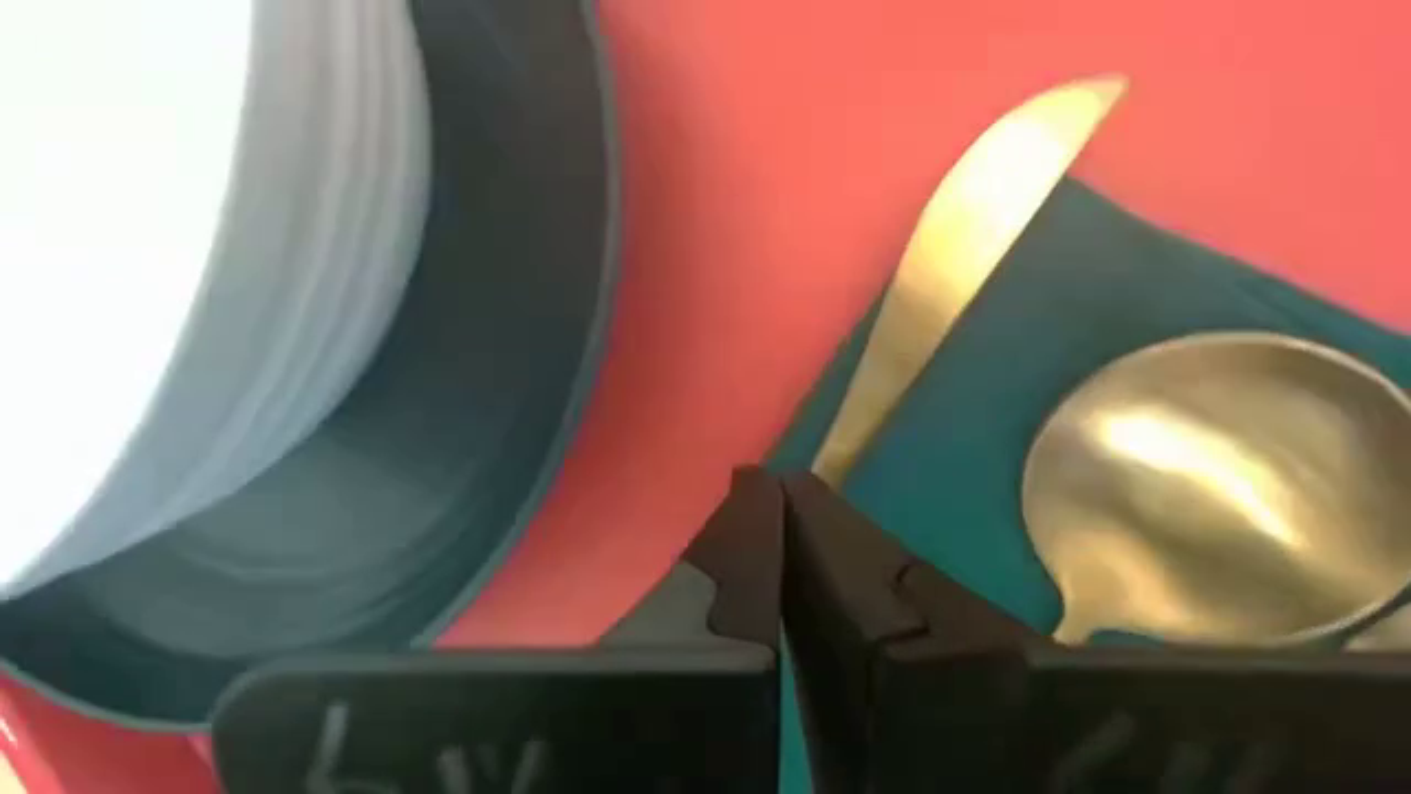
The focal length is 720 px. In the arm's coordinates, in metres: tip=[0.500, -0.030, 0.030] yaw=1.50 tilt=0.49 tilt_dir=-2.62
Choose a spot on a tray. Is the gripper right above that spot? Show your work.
Tray: pixel (770, 179)
Going straight down, the gripper lands at: (801, 502)
Gap right in the picture ≈ -0.006 m
Gap up in the picture ≈ 0.063 m
Picture right, in the arm's axes = (cos(yaw), sin(yaw)) = (cos(1.50), sin(1.50)) = (0.071, 0.997)
Picture up, in the arm's axes = (-sin(yaw), cos(yaw)) = (-0.997, 0.071)
Move = gap right × picture right + gap up × picture up = -0.006 × (0.071, 0.997) + 0.063 × (-0.997, 0.071) = (-0.063, -0.002) m
New position = tip + move = (0.500, -0.030) + (-0.063, -0.002) = (0.437, -0.032) m
Distance to move = √((-0.063)² + (-0.002)²) = 0.063 m
Lined up (within 0.02 m)? 0.063 ≥ 0.02, so no
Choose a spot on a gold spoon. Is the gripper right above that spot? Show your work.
Gold spoon: pixel (1202, 486)
Going straight down, the gripper lands at: (801, 502)
Gap right in the picture ≈ 0.066 m
Gap up in the picture ≈ 0.005 m
Picture right, in the arm's axes = (cos(yaw), sin(yaw)) = (cos(1.50), sin(1.50)) = (0.071, 0.997)
Picture up, in the arm's axes = (-sin(yaw), cos(yaw)) = (-0.997, 0.071)
Move = gap right × picture right + gap up × picture up = 0.066 × (0.071, 0.997) + 0.005 × (-0.997, 0.071) = (0.000, 0.066) m
New position = tip + move = (0.500, -0.030) + (0.000, 0.066) = (0.500, 0.036) m
Distance to move = √(0.000² + 0.066²) = 0.066 m
Lined up (within 0.02 m)? 0.066 ≥ 0.02, so no
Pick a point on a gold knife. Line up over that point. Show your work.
Gold knife: pixel (968, 221)
Going straight down, the gripper lands at: (801, 502)
Gap right in the picture ≈ 0.030 m
Gap up in the picture ≈ 0.050 m
Picture right, in the arm's axes = (cos(yaw), sin(yaw)) = (cos(1.50), sin(1.50)) = (0.071, 0.997)
Picture up, in the arm's axes = (-sin(yaw), cos(yaw)) = (-0.997, 0.071)
Move = gap right × picture right + gap up × picture up = 0.030 × (0.071, 0.997) + 0.050 × (-0.997, 0.071) = (-0.048, 0.033) m
New position = tip + move = (0.500, -0.030) + (-0.048, 0.033) = (0.452, 0.003) m
Distance to move = √((-0.048)² + 0.033²) = 0.058 m
Lined up before the move (within 0.02 m)? 0.058 ≥ 0.02, so no
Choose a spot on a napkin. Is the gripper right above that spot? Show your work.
Napkin: pixel (968, 519)
Going straight down, the gripper lands at: (801, 502)
Gap right in the picture ≈ 0.029 m
Gap up in the picture ≈ -0.002 m
Picture right, in the arm's axes = (cos(yaw), sin(yaw)) = (cos(1.50), sin(1.50)) = (0.071, 0.997)
Picture up, in the arm's axes = (-sin(yaw), cos(yaw)) = (-0.997, 0.071)
Move = gap right × picture right + gap up × picture up = 0.029 × (0.071, 0.997) + (-0.002) × (-0.997, 0.071) = (0.004, 0.029) m
New position = tip + move = (0.500, -0.030) + (0.004, 0.029) = (0.504, -0.001) m
Distance to move = √(0.004² + 0.029²) = 0.029 m
Lined up (within 0.02 m)? 0.029 ≥ 0.02, so no
